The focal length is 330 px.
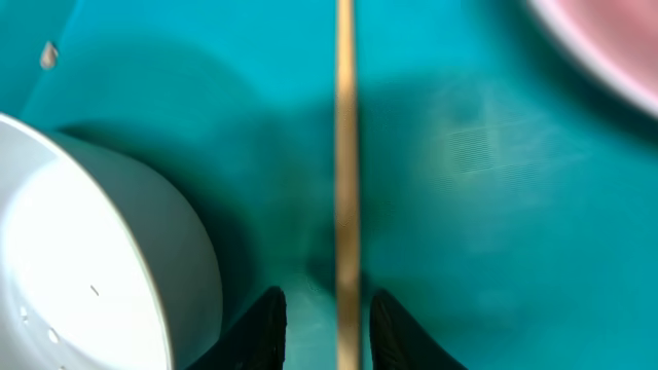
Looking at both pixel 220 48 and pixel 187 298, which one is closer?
pixel 187 298

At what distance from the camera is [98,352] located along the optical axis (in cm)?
12.6

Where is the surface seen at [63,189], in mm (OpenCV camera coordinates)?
(-95, 2, 119)

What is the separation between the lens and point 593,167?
9.8 cm

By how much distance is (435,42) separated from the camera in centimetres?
10.2

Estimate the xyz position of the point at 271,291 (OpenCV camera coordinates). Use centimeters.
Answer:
(-1.5, 2.9, 8.9)

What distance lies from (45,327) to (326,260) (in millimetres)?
115

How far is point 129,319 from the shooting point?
0.402 ft

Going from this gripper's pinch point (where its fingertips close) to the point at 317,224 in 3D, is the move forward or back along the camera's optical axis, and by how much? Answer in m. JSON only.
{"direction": "forward", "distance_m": 0.018}

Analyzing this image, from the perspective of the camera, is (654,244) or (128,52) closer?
(654,244)

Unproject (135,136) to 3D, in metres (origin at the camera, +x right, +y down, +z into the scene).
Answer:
(-0.070, -0.017, 0.122)

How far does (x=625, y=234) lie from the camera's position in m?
0.10

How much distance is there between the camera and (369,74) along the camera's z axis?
4.19 inches

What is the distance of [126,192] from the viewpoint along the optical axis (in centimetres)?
8.0

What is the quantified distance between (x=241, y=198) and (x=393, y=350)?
7.1 cm

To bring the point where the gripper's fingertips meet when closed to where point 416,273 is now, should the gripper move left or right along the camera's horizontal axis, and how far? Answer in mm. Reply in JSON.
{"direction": "right", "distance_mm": 30}

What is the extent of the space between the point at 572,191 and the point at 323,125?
78mm

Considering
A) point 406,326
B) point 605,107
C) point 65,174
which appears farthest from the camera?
point 65,174

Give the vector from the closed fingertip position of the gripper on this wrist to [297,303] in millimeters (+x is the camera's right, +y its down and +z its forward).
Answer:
(-10, 7, 21)

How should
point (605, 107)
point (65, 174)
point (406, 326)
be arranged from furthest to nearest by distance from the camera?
point (65, 174)
point (605, 107)
point (406, 326)

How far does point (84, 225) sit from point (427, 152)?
0.408ft

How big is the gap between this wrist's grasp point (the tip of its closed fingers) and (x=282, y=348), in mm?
24

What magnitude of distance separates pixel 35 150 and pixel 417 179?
0.401ft

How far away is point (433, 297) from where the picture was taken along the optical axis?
0.11 meters

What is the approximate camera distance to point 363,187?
4.30 inches

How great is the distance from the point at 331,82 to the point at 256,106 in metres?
0.03

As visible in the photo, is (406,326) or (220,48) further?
(220,48)
